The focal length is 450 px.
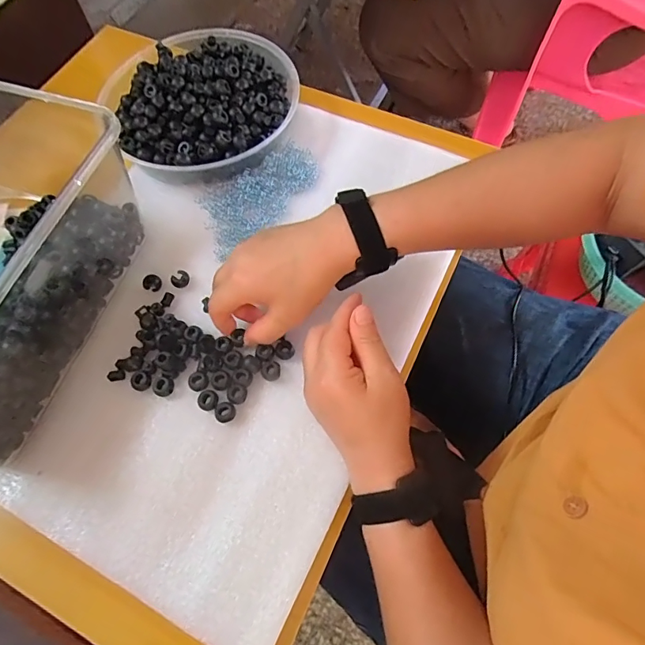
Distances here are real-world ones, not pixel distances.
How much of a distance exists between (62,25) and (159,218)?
0.872 m

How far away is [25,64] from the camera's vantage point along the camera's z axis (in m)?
1.003

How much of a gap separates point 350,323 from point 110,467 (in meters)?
0.238

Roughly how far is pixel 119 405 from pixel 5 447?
8.8 centimetres

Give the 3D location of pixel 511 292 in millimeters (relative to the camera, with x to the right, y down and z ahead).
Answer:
(212, -34, 500)

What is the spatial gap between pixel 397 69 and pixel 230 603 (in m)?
0.890

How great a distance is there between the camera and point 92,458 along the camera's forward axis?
0.382 meters

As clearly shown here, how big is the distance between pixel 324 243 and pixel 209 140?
0.214m

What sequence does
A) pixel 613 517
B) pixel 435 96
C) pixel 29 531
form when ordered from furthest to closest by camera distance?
1. pixel 435 96
2. pixel 29 531
3. pixel 613 517

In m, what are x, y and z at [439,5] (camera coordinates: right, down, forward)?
(0.197, -0.533, 0.749)

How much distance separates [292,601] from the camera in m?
0.332

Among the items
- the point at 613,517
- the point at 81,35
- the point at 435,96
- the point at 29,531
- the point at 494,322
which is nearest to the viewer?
the point at 613,517

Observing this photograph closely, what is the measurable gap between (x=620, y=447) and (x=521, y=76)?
790mm

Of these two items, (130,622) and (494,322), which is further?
(494,322)

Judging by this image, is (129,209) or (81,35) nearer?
(129,209)

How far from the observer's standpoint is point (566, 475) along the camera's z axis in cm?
26.5

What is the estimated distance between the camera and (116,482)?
371 millimetres

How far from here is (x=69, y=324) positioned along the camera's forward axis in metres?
0.393

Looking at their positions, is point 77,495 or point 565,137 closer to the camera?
point 565,137

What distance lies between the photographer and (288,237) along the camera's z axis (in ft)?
1.172

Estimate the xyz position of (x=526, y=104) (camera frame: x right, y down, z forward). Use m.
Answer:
(0.513, -0.549, 1.121)

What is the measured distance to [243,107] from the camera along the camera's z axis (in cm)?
48.5

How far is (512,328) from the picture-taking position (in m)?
0.472
